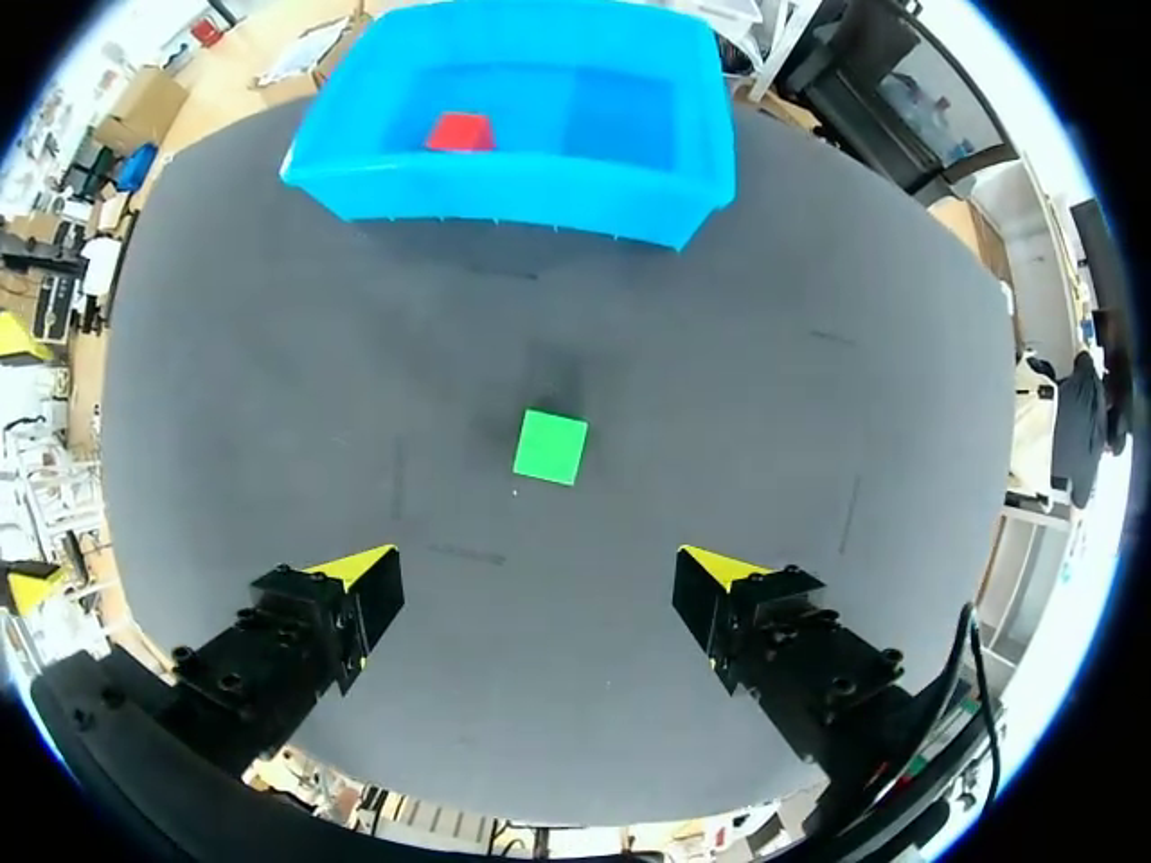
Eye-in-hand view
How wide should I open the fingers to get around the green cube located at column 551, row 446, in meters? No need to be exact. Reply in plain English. Width-wise, the green cube located at column 551, row 446 comes in at 0.03 meters.
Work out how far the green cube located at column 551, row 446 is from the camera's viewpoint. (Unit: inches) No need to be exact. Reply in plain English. Relative to the camera, the green cube located at column 551, row 446 sits at a depth of 7 inches.
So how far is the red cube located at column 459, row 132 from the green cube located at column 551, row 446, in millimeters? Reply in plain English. The green cube located at column 551, row 446 lies at a distance from the red cube located at column 459, row 132 of about 180 millimeters.
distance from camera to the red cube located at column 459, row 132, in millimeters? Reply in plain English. The camera is separated from the red cube located at column 459, row 132 by 163 millimeters.
